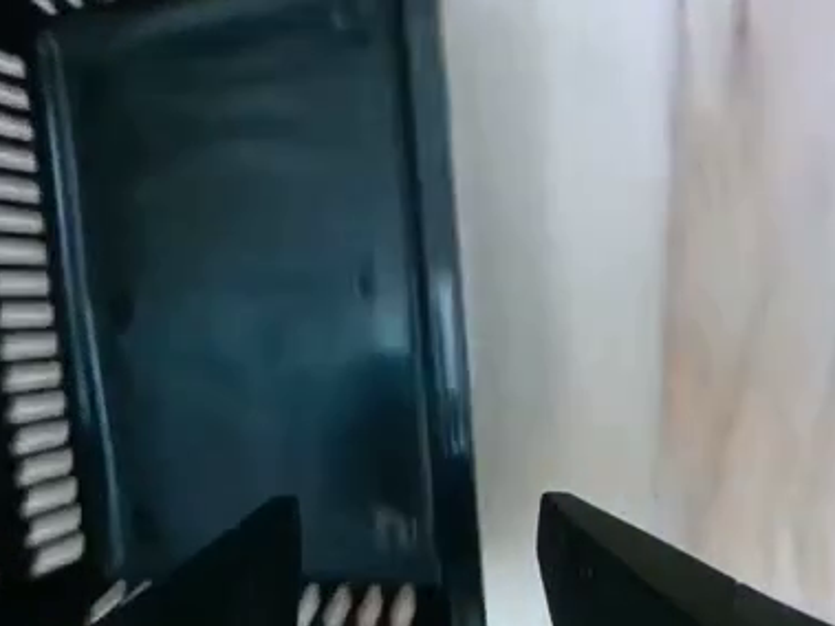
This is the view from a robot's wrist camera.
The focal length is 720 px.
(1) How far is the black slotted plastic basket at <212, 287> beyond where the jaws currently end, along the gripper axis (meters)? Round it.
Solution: 0.07 m
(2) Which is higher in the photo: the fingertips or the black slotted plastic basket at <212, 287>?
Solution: the black slotted plastic basket at <212, 287>
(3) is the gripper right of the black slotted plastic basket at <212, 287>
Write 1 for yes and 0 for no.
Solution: 1
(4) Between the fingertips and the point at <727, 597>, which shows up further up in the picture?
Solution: the fingertips
